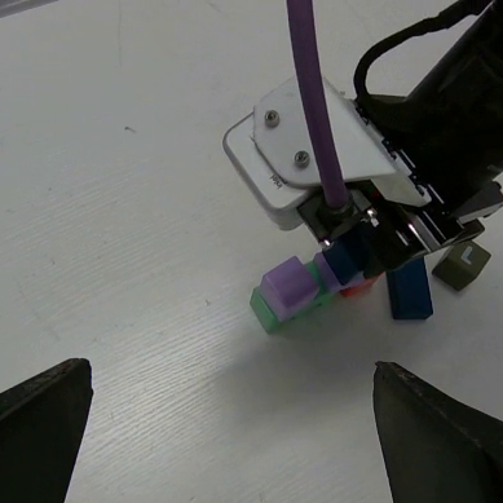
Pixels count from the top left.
Report the depth value at the lilac cube seen at 290,287.
(A) 0.349 m
(B) 0.210 m
(C) 0.126 m
Answer:
(A)
Report the depth value at the blue block seen at 407,283.
(A) 0.292 m
(B) 0.147 m
(C) 0.207 m
(D) 0.411 m
Answer:
(D)
Report the depth value at the green brick seen at 466,259.
(A) 0.407 m
(B) 1.806 m
(C) 0.193 m
(D) 0.857 m
Answer:
(A)
For a two-finger grasp, how wide is the lilac cube seen at 290,287?
(A) 0.037 m
(B) 0.019 m
(C) 0.026 m
Answer:
(A)
Calculate the distance from the green brick seen at 466,259 to the lilac cube seen at 290,287.
(A) 0.160 m
(B) 0.301 m
Answer:
(A)
